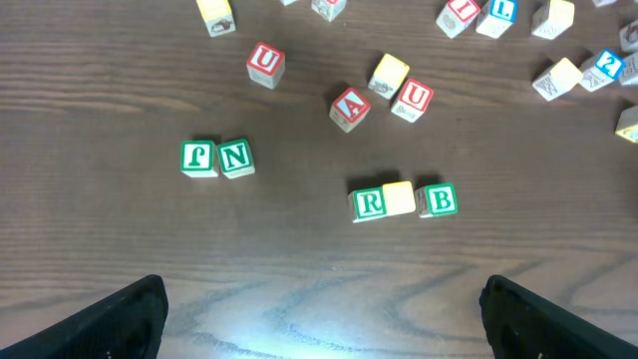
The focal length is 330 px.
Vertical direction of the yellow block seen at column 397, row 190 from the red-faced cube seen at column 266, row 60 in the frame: down
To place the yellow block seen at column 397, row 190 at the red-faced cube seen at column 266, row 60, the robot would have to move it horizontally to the left in the image.
